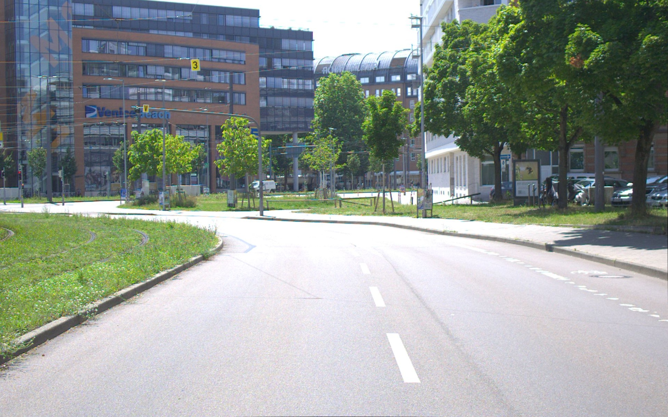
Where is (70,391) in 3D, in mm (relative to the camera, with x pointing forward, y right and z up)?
(9013, -1972, -1405)

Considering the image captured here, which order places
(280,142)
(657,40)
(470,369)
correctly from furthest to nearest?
(280,142) → (657,40) → (470,369)

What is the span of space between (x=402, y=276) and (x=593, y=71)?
14141mm

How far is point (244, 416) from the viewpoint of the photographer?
809 cm

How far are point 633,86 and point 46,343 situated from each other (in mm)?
24667

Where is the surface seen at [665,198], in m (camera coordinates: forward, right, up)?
(43.66, 12.20, 0.21)

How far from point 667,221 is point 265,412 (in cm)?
2915

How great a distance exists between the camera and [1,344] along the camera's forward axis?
34.0 ft

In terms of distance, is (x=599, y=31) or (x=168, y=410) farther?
(x=599, y=31)

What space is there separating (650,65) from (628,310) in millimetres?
13545

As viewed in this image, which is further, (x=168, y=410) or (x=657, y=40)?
(x=657, y=40)

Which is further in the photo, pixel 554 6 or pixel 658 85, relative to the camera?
pixel 554 6

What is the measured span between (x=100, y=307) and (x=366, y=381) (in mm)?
5506

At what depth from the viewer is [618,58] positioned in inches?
1120

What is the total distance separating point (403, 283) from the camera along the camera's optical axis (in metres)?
19.7

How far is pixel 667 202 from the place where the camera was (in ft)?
142

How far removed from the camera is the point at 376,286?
748 inches

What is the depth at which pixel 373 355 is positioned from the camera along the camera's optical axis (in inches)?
437

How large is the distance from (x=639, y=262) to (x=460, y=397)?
15.6 metres

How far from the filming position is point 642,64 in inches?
1110

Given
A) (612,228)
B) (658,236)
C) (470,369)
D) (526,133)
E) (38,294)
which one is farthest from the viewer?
(526,133)

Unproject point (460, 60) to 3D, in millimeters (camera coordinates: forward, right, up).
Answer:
(69116, 7448, 8299)

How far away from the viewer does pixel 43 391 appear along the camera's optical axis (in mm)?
9004
